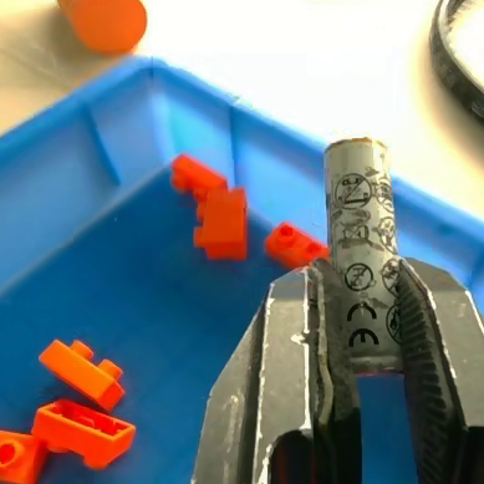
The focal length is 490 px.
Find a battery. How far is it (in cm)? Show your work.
Location: (360, 212)
Endpoints: (331, 259), (398, 252)
Apparent size = √((398 - 331)² + (259 - 252)²) = 67 px
Actual size ≈ 1.4 cm
Distance from the camera = focal length · actual size / apparent size = 490 · 1.4 / 67 = 10.2 cm
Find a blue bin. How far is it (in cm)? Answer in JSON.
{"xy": [54, 234], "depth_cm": 21.8}
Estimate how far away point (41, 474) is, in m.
0.170
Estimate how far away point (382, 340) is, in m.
0.090
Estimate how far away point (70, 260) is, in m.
0.223
